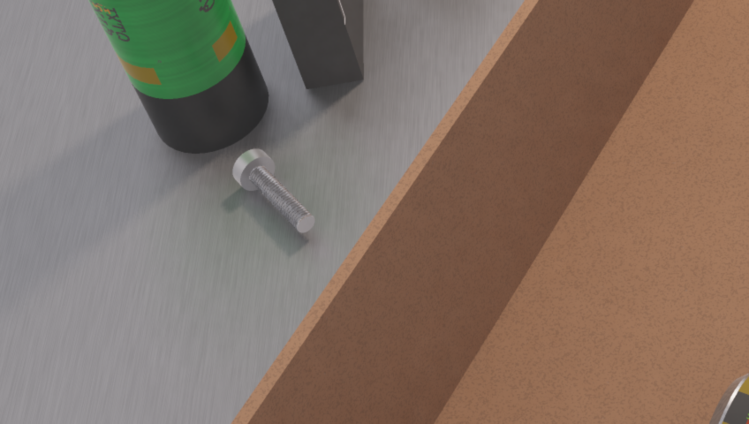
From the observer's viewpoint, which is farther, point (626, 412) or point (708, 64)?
point (708, 64)

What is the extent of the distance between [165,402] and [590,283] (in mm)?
188

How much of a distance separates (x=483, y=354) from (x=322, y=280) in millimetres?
88

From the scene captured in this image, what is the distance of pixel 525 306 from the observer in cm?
59.7

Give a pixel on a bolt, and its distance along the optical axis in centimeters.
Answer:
[263, 179], 66.2 centimeters

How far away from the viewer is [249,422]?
1.482 feet

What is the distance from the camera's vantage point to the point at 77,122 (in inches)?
29.01

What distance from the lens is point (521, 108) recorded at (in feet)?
1.82

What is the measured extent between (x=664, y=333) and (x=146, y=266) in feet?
0.79

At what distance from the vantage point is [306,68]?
27.58 inches

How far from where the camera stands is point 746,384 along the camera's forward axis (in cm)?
49.4

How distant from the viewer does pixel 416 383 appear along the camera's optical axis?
0.55m

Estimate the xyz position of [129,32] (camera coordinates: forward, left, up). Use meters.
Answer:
(0.640, 0.110, 0.081)

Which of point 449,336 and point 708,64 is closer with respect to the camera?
point 449,336

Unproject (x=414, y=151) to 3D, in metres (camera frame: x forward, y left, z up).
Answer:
(0.670, -0.019, 0.028)

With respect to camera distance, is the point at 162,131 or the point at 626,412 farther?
the point at 162,131

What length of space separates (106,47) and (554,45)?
0.30 metres

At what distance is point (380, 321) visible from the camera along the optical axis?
19.97 inches
